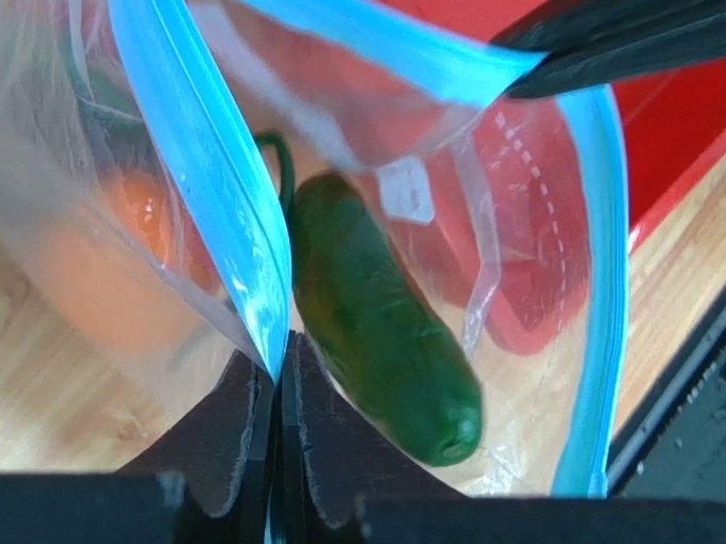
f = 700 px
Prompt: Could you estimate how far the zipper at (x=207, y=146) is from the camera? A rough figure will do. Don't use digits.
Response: eleven centimetres

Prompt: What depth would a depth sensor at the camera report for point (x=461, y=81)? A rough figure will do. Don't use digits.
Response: fourteen centimetres

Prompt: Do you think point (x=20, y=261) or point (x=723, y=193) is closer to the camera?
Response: point (x=20, y=261)

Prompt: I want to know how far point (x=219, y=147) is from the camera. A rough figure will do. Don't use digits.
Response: eleven centimetres

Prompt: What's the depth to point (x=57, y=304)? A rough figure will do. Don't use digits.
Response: thirty-three centimetres

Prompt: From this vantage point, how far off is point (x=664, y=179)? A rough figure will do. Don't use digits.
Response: forty-four centimetres

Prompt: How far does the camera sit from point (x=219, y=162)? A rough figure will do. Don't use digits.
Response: eleven centimetres

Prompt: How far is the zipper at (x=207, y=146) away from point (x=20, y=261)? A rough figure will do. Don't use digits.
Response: twenty-five centimetres

